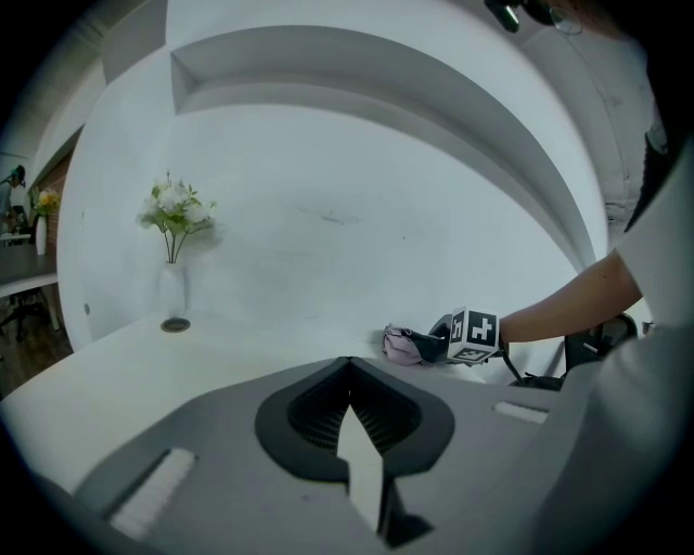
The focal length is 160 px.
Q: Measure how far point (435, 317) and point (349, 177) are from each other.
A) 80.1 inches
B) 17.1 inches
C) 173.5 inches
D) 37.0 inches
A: B) 17.1 inches
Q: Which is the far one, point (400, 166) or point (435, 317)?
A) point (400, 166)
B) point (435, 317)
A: B) point (435, 317)
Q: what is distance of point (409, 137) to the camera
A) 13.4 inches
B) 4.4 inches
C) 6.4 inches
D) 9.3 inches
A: A) 13.4 inches
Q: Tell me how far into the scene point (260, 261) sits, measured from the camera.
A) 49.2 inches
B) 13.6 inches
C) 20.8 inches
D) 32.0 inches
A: B) 13.6 inches
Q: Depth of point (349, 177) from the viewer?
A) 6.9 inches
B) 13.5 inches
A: B) 13.5 inches
